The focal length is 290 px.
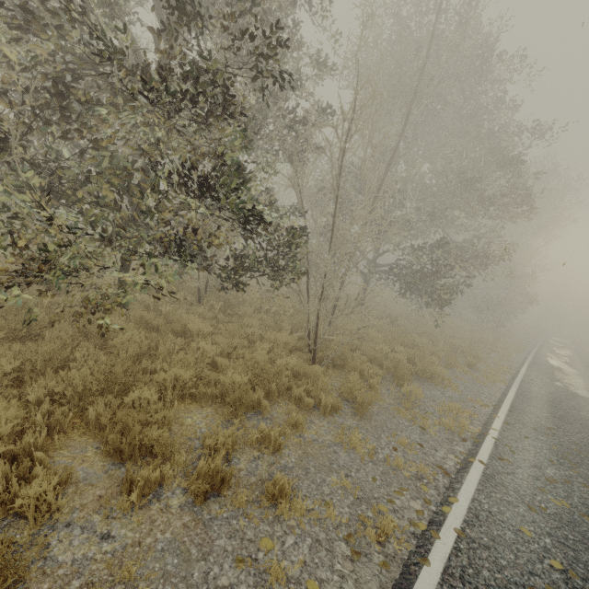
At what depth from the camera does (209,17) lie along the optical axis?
4598mm

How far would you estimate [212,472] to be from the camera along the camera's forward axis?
3592 millimetres

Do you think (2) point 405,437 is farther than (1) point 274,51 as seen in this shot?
Yes

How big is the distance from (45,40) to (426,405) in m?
11.1

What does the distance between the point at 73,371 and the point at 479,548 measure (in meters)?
6.09

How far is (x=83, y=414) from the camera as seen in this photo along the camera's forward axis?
14.8 feet

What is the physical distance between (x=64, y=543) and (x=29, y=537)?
0.62 m

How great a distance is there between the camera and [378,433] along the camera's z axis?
5961 mm

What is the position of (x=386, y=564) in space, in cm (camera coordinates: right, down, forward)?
(103, 301, 328)

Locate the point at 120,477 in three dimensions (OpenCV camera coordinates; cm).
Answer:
(-206, 216, 349)

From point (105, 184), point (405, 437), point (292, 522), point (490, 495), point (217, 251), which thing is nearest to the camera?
point (292, 522)

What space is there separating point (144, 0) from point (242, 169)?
6599 mm

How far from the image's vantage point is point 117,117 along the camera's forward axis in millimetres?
4355

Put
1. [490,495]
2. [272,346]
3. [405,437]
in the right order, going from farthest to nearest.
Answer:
[272,346] → [405,437] → [490,495]

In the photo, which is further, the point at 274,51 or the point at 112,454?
the point at 274,51

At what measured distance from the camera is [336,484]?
429 centimetres

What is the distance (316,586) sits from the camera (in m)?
2.89

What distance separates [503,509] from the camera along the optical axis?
14.8ft

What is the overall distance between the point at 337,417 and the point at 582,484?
16.0ft

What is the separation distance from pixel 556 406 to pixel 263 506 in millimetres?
11840

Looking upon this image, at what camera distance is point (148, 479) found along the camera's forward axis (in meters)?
3.32

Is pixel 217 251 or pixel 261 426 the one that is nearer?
pixel 261 426

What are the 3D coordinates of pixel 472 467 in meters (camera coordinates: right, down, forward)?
(3.30, 3.20, 5.46)
